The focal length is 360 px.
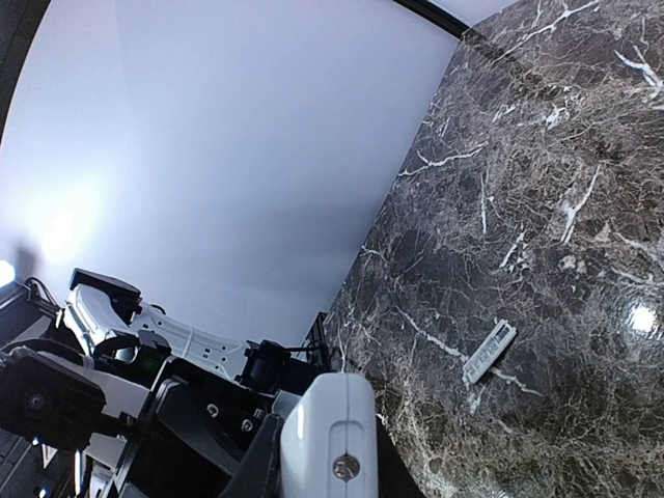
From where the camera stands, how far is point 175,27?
0.60 m

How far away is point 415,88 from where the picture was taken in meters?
0.68

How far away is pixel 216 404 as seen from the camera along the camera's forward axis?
16.7 cm

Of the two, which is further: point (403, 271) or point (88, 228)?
point (88, 228)

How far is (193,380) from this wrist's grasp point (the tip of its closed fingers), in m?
0.11

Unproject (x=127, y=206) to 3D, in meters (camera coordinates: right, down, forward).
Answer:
(-0.428, -0.094, 0.698)

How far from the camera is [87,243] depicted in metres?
0.71

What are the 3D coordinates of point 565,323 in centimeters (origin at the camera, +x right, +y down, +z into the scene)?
(16.9, 5.1, 20.4)

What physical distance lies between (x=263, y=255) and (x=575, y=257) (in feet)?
2.04

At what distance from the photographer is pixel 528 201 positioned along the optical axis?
0.946 feet

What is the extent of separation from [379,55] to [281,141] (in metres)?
0.28

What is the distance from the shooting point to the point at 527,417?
20.0 cm

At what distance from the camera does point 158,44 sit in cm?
60.8

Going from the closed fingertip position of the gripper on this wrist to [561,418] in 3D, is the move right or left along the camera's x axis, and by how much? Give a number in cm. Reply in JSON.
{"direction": "right", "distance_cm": 15.2}

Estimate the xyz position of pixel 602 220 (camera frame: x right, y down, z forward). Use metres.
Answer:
(0.201, -0.021, 0.200)

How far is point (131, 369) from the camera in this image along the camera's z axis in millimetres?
248

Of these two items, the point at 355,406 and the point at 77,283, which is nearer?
the point at 355,406

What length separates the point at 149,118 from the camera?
0.65 m

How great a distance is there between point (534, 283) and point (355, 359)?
33.0 centimetres

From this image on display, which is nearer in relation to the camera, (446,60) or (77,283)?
(77,283)

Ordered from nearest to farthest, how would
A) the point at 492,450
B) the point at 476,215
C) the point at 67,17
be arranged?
the point at 492,450 → the point at 476,215 → the point at 67,17

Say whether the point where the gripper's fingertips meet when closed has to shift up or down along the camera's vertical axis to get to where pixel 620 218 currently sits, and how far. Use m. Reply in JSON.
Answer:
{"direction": "up", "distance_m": 0.073}

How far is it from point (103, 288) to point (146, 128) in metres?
0.38

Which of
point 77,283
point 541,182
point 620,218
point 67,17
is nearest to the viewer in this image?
point 620,218

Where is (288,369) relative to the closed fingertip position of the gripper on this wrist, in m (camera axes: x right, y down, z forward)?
(-0.057, 0.153, 0.490)

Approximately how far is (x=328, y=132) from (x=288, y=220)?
19.9cm

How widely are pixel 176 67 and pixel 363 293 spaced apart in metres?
0.58
